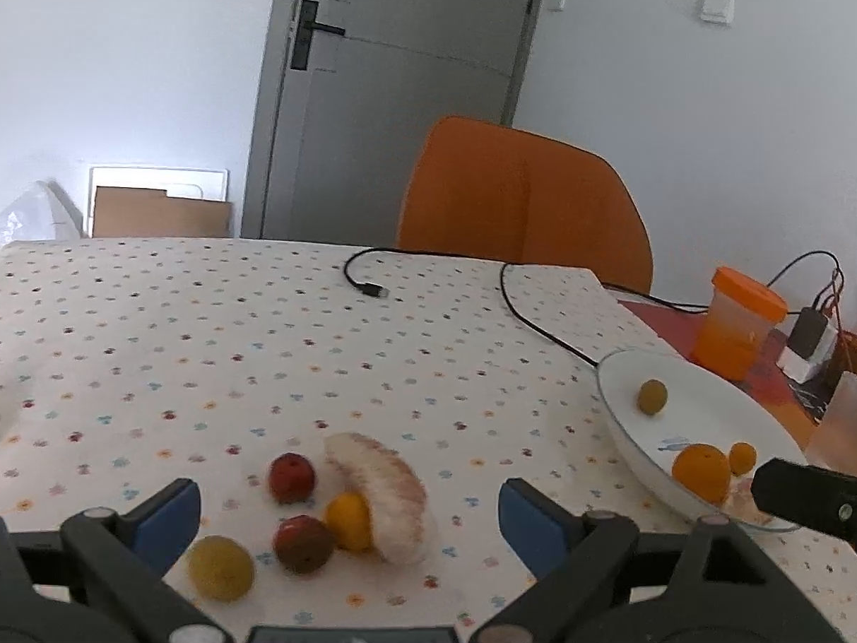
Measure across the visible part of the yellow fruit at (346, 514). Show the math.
True size ≈ 2.8 cm
Edge pixels: (344, 492), (350, 551)
Size in the image = √((350 − 344)² + (551 − 492)²) = 59 px
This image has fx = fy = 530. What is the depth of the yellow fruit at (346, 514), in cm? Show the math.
Depth = focal length × true size / size in the image = 530 × 2.8 / 59 = 25.2 cm
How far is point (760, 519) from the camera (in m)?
0.26
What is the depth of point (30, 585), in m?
0.06
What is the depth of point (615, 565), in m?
0.08
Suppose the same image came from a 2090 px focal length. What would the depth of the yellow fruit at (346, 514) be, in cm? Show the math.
Depth = focal length × true size / size in the image = 2090 × 2.8 / 59 = 99.2 cm
